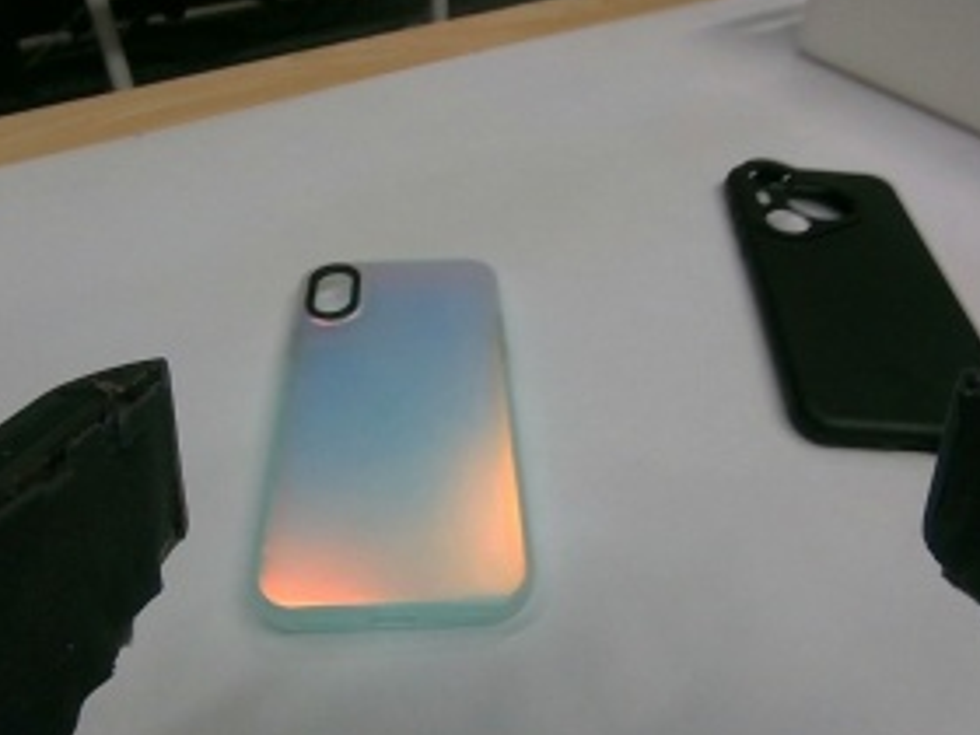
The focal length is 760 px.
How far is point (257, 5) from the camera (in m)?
2.044
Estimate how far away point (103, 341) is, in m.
0.265
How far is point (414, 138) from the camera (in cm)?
37.6
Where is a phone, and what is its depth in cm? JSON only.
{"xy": [393, 547], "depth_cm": 20.2}
